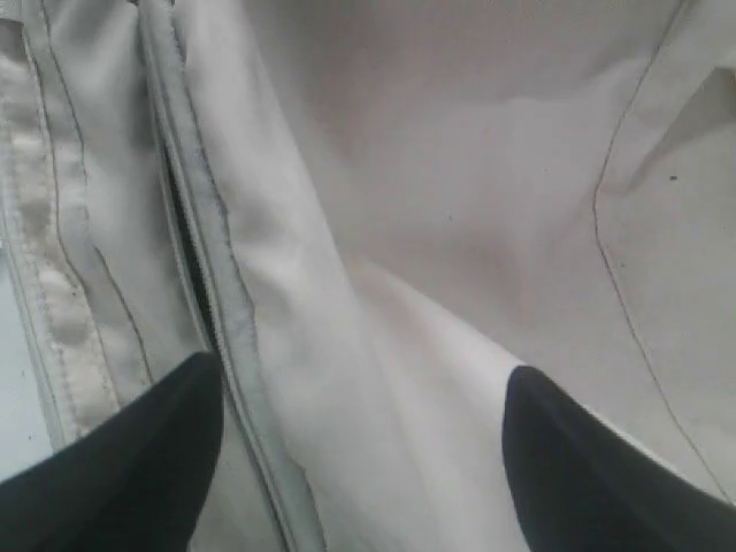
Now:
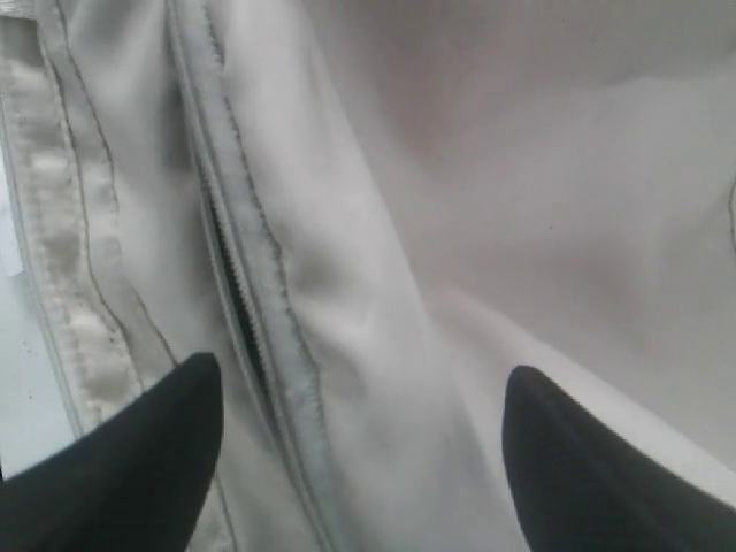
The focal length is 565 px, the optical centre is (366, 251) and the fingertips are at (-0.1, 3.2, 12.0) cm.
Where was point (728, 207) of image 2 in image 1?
[593, 207]
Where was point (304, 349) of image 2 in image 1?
[243, 288]
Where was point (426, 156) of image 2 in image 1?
[347, 154]
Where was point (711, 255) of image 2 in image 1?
[581, 249]
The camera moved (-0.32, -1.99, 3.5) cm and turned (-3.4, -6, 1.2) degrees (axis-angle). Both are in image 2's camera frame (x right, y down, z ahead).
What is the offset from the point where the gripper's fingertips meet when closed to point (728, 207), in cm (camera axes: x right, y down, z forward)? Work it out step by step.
Same point in image 1: (593, 207)
Lens distortion: small
Corrected for the turn = (593, 207) rotated by (3.4, 6, -1.2) degrees = (665, 164)
Disparity in x = 665 - 728 = -63 px
Pixels from centre = 665 - 366 = 299 px
Depth = (focal length * move right - pixels from centre * move ahead) / disparity = (565 * (-0.32) - 299 * 3.5) / (-63) = (-180.8 - 1046.5) / (-63) = -1227.3 / (-63) = 19.5 cm
Right of the camera ≈ 12.3 cm
Down from the camera ≈ -1.5 cm
Offset = (right, down, depth) - fingertips = (12.3, -1.5, 19.5) - (-0.1, 3.2, 12.0) = (12.4, -4.7, 7.5) cm
Would the fingertips close on that exact spot? no
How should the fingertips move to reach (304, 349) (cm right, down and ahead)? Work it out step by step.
Same point in image 1: (243, 288)
Lens distortion: small
Corrected for the turn = (243, 288) rotated by (3.4, 6, -1.2) degrees = (304, 256)
Disparity in y = 256 - 349 = -93 px
Pixels from centre = 256 - 251 = 5 px
Depth = (focal length * move down - pixels from centre * move ahead) / disparity = (565 * (-1.99) - 5 * 3.5) / (-93) = (-1124.35 - 17.5) / (-93) = -1141.85 / (-93) = 12.3 cm
Right of the camera = (x - centre x) * depth / focal length = (304 - 366) * 12.3 / 565 = -1.3 cm
Down from the camera = (y - centre y) * depth / focal length = (349 - 251) * 12.3 / 565 = 2.1 cm
Offset = (right, down, depth) - fingertips = (-1.3, 2.1, 12.3) - (-0.1, 3.2, 12.0) = (-1.2, -1.1, 0.3) cm
Would the fingertips close on that exact spot? maybe
